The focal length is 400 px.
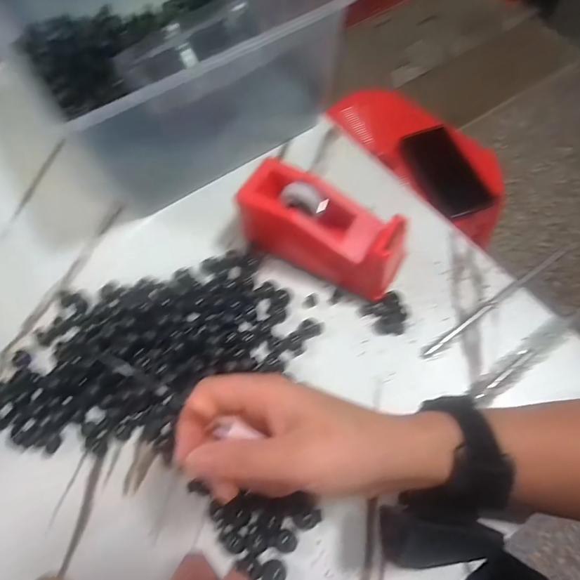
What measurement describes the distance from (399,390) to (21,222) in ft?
1.417

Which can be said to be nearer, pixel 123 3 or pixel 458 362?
pixel 458 362

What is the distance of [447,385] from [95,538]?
29.5 cm

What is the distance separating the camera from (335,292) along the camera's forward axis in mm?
377

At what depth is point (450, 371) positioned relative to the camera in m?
0.338

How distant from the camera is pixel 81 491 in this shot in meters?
0.315

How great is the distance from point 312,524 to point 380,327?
0.533 ft

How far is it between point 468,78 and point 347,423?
1.600m

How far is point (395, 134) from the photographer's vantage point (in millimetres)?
634

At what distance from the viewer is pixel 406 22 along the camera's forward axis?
1442 mm

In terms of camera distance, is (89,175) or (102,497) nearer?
(102,497)

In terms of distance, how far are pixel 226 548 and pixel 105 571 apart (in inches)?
3.49

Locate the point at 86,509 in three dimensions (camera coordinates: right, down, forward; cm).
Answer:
(-15.6, 16.8, 30.9)

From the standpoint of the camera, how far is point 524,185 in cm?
134.5

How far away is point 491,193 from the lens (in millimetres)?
579

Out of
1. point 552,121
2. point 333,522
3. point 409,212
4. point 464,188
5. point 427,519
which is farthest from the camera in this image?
point 552,121

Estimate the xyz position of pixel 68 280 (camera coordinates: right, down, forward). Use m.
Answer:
(-0.219, -0.009, 0.400)

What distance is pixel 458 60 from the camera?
4.735 ft

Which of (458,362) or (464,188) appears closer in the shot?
(458,362)

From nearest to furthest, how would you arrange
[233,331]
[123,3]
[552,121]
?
[233,331]
[123,3]
[552,121]

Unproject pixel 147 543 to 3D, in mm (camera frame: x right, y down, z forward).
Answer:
(-105, 186, 297)

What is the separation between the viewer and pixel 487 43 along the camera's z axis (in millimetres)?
1482

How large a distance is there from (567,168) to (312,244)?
1.403 metres
